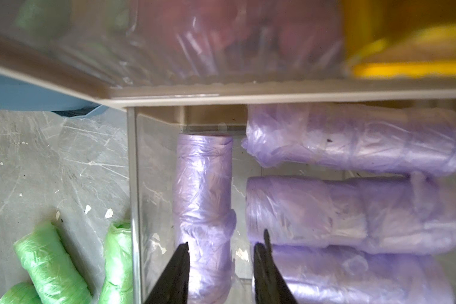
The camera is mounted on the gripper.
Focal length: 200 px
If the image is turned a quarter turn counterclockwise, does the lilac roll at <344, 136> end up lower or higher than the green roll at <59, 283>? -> higher
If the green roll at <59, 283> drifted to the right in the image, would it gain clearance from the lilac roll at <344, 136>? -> no
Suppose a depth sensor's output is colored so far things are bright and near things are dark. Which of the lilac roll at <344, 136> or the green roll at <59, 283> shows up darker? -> the lilac roll
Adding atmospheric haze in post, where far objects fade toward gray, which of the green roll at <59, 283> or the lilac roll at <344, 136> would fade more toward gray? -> the green roll
